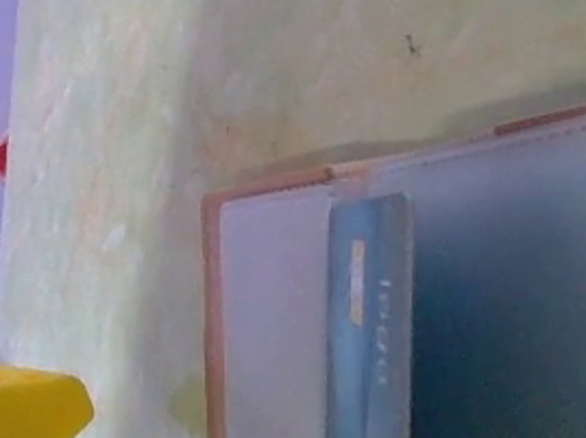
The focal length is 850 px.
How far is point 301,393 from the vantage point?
15.3 cm

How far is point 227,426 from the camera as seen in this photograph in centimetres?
18.8

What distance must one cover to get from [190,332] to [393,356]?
5.14 inches

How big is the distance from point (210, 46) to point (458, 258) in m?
0.126

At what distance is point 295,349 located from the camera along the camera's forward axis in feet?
0.518

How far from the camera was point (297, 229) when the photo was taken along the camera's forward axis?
161 millimetres

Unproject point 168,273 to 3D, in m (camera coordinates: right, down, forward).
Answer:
(-0.034, 0.015, 0.242)

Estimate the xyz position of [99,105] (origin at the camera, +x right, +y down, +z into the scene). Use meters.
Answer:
(-0.074, -0.044, 0.334)

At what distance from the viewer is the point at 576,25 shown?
0.101 m

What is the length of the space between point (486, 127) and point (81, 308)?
0.824 ft

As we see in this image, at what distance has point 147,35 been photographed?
0.278 metres

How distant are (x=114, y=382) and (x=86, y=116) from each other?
120mm

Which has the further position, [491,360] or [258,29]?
[258,29]

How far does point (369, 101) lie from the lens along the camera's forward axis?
14.6 cm

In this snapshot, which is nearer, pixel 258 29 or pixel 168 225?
pixel 258 29

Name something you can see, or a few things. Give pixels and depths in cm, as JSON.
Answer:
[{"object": "blue card", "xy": [367, 388], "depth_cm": 10.4}]

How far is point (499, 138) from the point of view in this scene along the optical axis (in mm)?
110
